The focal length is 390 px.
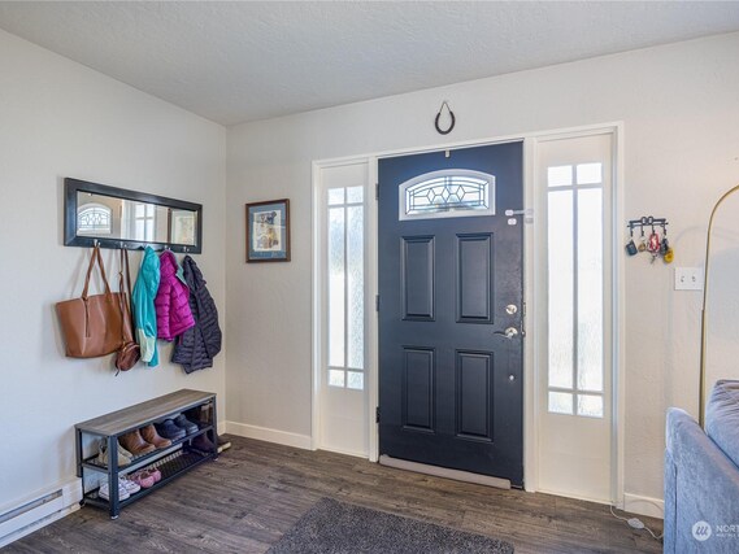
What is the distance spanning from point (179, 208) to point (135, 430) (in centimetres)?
155

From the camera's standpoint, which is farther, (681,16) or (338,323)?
(338,323)

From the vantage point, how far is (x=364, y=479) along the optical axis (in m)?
2.55

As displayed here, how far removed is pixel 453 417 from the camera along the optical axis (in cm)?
256

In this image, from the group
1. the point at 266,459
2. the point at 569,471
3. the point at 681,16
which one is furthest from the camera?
the point at 266,459

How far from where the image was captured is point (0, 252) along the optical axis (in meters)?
2.00

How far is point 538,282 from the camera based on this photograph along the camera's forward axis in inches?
94.3

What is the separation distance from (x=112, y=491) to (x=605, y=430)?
2784 millimetres

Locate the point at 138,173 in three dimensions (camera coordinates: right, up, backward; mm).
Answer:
(-1569, 706, -2668)

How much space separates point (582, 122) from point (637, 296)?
1053 mm

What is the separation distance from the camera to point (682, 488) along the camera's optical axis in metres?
1.35

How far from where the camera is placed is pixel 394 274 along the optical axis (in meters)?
2.73

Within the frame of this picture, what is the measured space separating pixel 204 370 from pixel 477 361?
2.13 m

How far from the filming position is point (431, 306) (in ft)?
8.63

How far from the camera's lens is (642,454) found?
2.16 m

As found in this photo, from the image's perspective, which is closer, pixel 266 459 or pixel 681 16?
pixel 681 16

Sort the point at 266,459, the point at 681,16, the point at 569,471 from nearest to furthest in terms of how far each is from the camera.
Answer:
the point at 681,16, the point at 569,471, the point at 266,459

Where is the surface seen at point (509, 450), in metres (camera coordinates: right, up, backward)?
(0.87, -1.08, -2.42)

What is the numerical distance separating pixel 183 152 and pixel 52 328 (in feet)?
4.98

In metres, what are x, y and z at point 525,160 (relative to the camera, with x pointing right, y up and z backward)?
(0.97, 0.72, -2.41)

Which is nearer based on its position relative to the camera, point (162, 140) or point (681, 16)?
point (681, 16)

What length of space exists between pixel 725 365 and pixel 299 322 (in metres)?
2.61

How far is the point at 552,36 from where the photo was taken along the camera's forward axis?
206 centimetres
